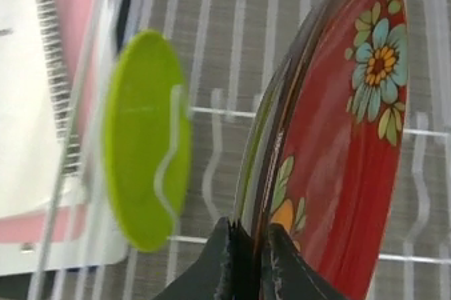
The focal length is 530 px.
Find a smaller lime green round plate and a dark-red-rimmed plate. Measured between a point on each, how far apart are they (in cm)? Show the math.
Smaller lime green round plate: pixel (148, 72), depth ≈ 34.3 cm
Dark-red-rimmed plate: pixel (320, 164), depth ≈ 19.9 cm
Offset in the image plane ≈ 11.5 cm
Depth offset = 34.3 - 19.9 = 14.4 cm
Distance = √(offset in the image plane² + depth offset²) = √(11.5² + 14.4²) = 18.4 cm
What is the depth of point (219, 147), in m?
0.44
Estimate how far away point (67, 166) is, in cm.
40.1
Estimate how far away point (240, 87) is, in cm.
46.3
